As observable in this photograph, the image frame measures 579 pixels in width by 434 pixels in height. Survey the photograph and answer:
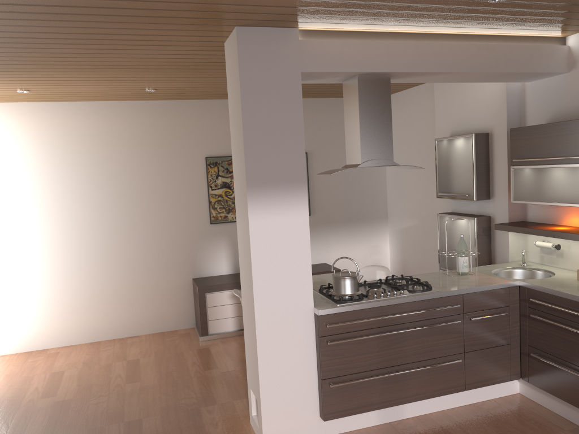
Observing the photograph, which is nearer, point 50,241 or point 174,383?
point 174,383

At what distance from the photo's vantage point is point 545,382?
3.54m

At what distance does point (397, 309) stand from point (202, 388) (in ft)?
6.29

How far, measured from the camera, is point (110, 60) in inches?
145

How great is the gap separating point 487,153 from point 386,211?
7.60 feet

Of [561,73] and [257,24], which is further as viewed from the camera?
[561,73]

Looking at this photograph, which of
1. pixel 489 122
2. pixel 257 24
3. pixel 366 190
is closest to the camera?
pixel 257 24

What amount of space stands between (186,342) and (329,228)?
2271mm

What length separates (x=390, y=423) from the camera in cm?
353

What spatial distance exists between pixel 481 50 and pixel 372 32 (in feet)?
2.77

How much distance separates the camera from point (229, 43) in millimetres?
3240

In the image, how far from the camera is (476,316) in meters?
3.61

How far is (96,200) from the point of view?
562 cm

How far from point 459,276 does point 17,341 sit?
4.66 meters

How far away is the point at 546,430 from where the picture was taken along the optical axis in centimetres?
333

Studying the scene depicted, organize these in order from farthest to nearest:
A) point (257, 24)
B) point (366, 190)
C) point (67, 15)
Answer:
point (366, 190) > point (257, 24) > point (67, 15)

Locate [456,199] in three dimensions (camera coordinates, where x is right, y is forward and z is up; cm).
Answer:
(158, 474, 17)

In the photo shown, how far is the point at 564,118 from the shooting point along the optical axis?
3883mm

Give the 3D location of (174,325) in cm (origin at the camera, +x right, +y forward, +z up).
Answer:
(-137, 597, -130)

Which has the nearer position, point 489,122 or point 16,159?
point 489,122

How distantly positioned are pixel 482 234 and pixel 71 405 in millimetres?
3820

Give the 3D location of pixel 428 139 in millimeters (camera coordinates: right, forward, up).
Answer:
(1568, 5664, 872)

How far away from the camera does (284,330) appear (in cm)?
326
